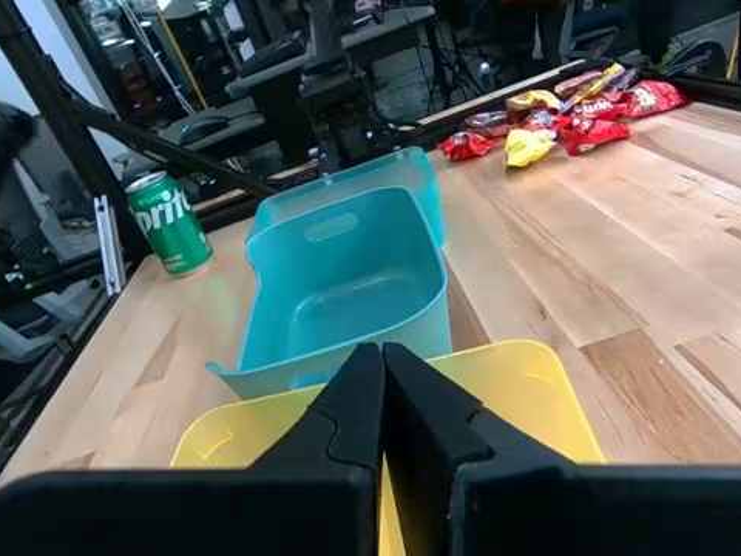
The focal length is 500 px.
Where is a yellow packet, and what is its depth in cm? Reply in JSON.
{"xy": [530, 144], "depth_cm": 54.4}
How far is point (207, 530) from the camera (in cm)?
3.5
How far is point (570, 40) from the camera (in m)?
3.129
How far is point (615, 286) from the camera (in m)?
0.338
